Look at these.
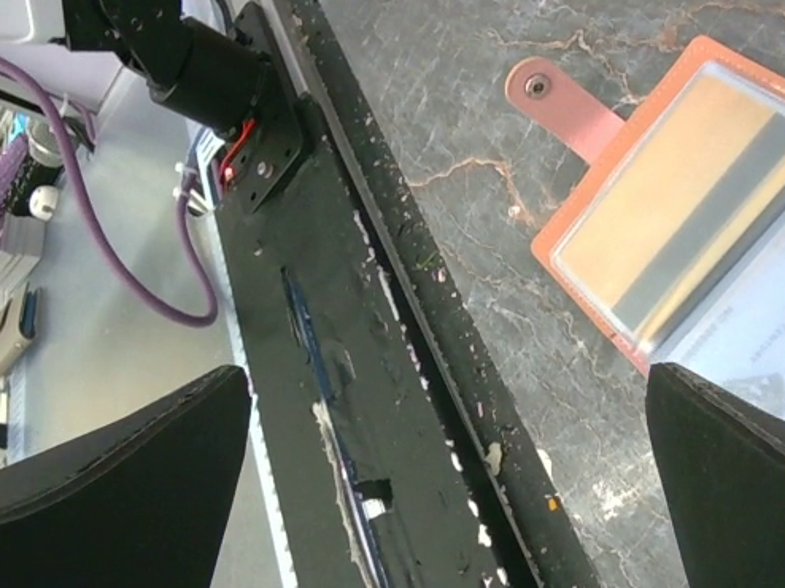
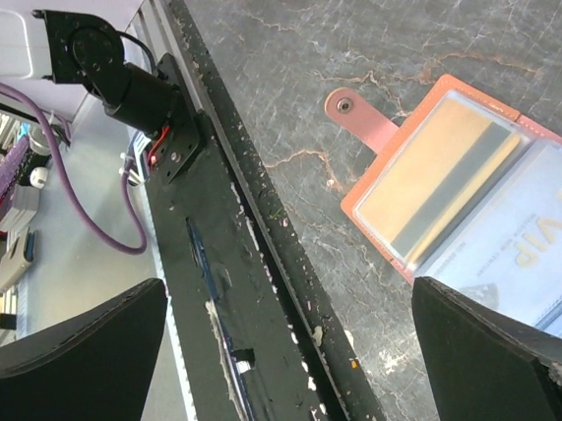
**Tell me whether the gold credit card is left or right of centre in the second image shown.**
Right.

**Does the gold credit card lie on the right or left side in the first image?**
Right.

